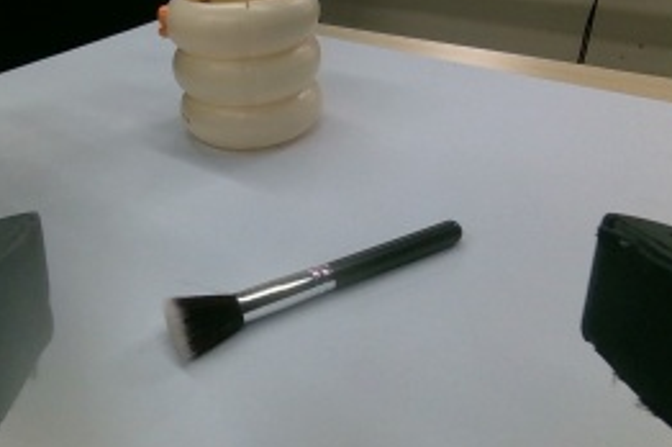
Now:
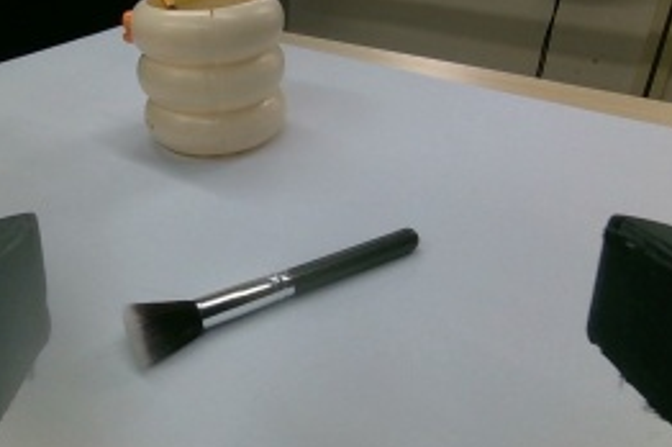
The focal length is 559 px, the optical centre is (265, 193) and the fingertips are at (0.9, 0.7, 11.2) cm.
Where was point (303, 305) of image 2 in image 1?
[343, 300]
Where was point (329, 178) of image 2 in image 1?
[368, 170]
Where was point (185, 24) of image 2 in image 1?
[221, 17]
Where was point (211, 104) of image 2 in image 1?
[247, 97]
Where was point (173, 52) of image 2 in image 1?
[208, 46]
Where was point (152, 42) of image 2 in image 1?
[188, 36]
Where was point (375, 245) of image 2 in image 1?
[418, 237]
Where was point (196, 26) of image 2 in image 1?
[232, 19]
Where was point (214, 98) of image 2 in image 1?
[250, 91]
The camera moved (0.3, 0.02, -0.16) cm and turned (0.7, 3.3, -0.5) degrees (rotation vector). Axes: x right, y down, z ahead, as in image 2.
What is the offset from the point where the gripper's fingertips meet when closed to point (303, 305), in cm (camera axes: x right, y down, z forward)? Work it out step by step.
Same point in image 1: (343, 300)
Lens distortion: small
With the camera's turn undone = (343, 300) rotated by (-0.7, -3.3, 0.5) degrees = (310, 307)
Disparity in x = 310 - 303 = 7 px, too small to triangulate
Depth ≈ 25.4 cm
Right of the camera = (x - centre x) * depth / focal length = (303 - 265) * 25.4 / 559 = 1.7 cm
Down from the camera = (y - centre y) * depth / focal length = (305 - 193) * 25.4 / 559 = 5.1 cm
Offset = (right, down, depth) - fingertips = (1.7, 5.1, 25.4) - (0.9, 0.7, 11.2) = (0.8, 4.4, 14.2) cm
Would closing now pinch that exact spot? no
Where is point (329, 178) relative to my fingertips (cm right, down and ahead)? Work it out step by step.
Same point in image 1: (368, 170)
Lens distortion: small
With the camera's turn undone = (368, 170) rotated by (-0.7, -3.3, 0.5) degrees = (335, 178)
Disparity in x = 335 - 329 = 6 px, too small to triangulate
Depth ≈ 35.0 cm
Right of the camera = (x - centre x) * depth / focal length = (329 - 265) * 35.0 / 559 = 4.0 cm
Down from the camera = (y - centre y) * depth / focal length = (178 - 193) * 35.0 / 559 = -0.9 cm
Offset = (right, down, depth) - fingertips = (4.0, -0.9, 35.0) - (0.9, 0.7, 11.2) = (3.1, -1.6, 23.8) cm
Would closing now pinch that exact spot? no
